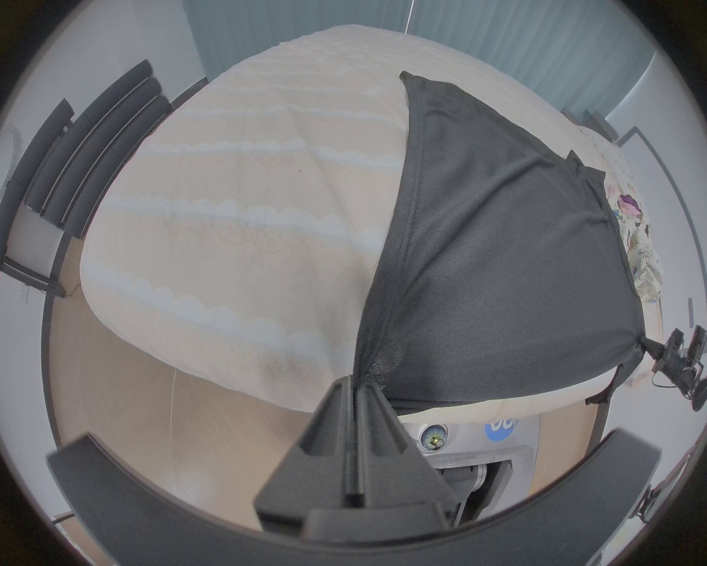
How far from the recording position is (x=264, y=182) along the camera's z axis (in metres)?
0.13

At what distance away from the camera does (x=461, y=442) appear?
246 millimetres

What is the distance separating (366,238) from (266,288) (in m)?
0.07

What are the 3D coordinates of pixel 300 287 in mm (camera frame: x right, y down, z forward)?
(-31, 2, 114)

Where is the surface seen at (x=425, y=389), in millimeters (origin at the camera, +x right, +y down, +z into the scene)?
(46, 67, 107)

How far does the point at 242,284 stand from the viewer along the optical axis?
0.366 feet

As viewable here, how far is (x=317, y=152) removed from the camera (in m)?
0.14

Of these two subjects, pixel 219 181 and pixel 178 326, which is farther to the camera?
pixel 219 181

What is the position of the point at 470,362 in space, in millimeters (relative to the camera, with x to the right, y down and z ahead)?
(79, 53, 109)

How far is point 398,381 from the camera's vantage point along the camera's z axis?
10.6 cm

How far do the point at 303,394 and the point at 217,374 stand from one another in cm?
6.3

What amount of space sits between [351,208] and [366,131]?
0.10m

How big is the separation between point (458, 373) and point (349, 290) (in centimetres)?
9.0

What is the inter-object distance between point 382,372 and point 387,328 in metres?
0.03

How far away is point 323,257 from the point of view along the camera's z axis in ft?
0.39

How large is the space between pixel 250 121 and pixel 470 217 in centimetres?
24.5

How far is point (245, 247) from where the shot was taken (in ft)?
0.39

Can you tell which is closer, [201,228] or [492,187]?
[201,228]

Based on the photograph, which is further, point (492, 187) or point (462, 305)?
point (492, 187)

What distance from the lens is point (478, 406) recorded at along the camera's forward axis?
0.370 feet

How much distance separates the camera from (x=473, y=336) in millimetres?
113
